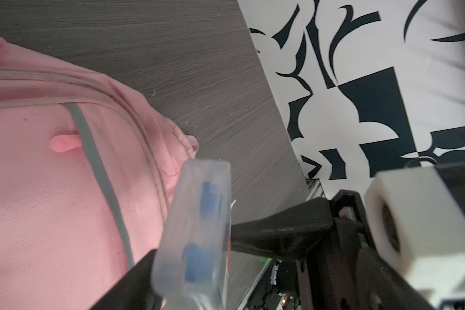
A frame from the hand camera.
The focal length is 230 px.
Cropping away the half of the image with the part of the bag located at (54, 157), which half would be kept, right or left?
right
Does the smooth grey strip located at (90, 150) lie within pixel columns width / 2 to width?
no
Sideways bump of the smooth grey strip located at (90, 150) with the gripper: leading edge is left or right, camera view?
left
